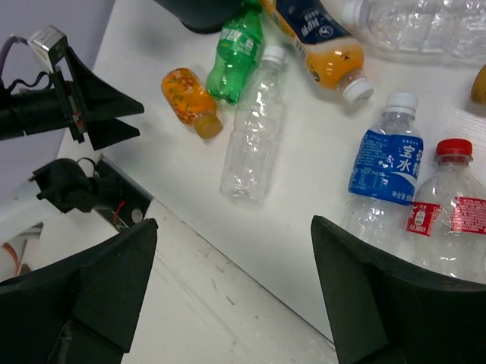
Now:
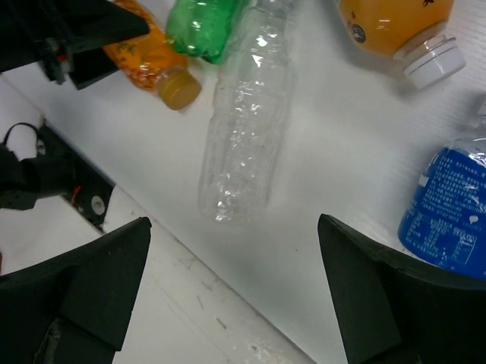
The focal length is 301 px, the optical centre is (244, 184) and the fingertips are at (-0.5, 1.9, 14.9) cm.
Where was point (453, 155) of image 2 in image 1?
[368, 132]
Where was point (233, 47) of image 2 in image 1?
[246, 92]
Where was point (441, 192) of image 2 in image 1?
[364, 152]
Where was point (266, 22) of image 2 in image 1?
[267, 77]
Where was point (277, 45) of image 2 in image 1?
[274, 91]
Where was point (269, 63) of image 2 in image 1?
[269, 102]
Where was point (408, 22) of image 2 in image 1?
[340, 68]
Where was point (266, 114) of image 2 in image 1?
[267, 134]
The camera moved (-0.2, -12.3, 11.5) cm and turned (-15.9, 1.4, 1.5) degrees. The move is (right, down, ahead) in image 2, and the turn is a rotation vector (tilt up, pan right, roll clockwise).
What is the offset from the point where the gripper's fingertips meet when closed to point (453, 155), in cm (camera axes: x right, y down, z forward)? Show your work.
In image 1: (368, 132)
Lens distortion: small
Corrected for the turn = (368, 132) rotated by (15.9, -1.4, -1.5) degrees = (368, 37)
Shift in y = 37 - 155 = -118 px
Pixels from centre = 37 - 184 = -147 px
Depth = (focal length * move down - pixels from centre * move ahead) / shift = (301 * (-12.3) - (-147) * 11.5) / (-118) = (-3702.3 - (-1690.5)) / (-118) = -2011.8 / (-118) = 17.0 cm
Right of the camera ≈ 12.0 cm
Down from the camera ≈ -1.6 cm
Offset = (right, down, depth) - fingertips = (12.0, -1.6, 17.0) - (-0.5, 1.9, 14.9) = (12.5, -3.5, 2.1) cm
Between the fingers? no
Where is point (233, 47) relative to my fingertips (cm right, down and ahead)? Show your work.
In image 1: (246, 92)
Lens distortion: small
Corrected for the turn = (246, 92) rotated by (15.9, -1.4, -1.5) degrees = (234, -11)
Shift in y = -11 - 47 = -58 px
Pixels from centre = -11 - 184 = -195 px
Depth = (focal length * move down - pixels from centre * move ahead) / shift = (301 * (-12.3) - (-195) * 11.5) / (-58) = (-3702.3 - (-2242.5)) / (-58) = -1459.8 / (-58) = 25.2 cm
Right of the camera = (x - centre x) * depth / focal length = (233 - 244) * 25.2 / 301 = -0.9 cm
Down from the camera = (y - centre y) * depth / focal length = (47 - 184) * 25.2 / 301 = -11.5 cm
Offset = (right, down, depth) - fingertips = (-0.9, -11.5, 25.2) - (-0.5, 1.9, 14.9) = (-0.4, -13.4, 10.3) cm
Between the fingers? no
